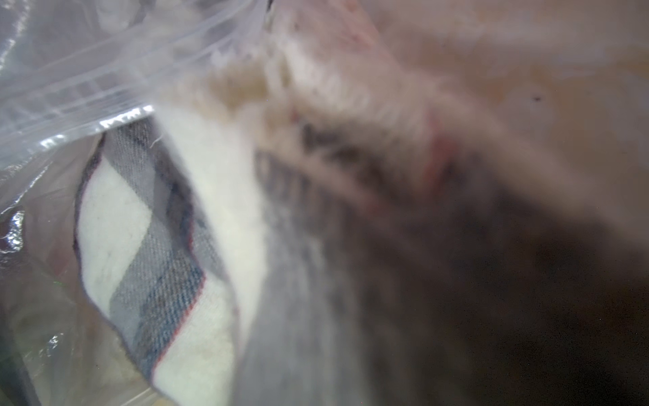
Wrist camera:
### If I'm looking through this camera, how far away is point [106, 280], in cm?
around 11.8 cm

### If I'm looking through this camera, how far away is point [181, 265], in cm?
around 10.5 cm

### If I'm looking through this camera, how far away is point [125, 146], in cm?
around 11.1 cm

### If I'm looking through this camera, how far away is point [150, 183], in cm?
around 10.9 cm

### If I'm looking through this camera, how far away is point [515, 69], in cm?
around 11.3 cm

### If I'm looking through this camera, how far away is point [160, 194], in cm?
around 10.8 cm

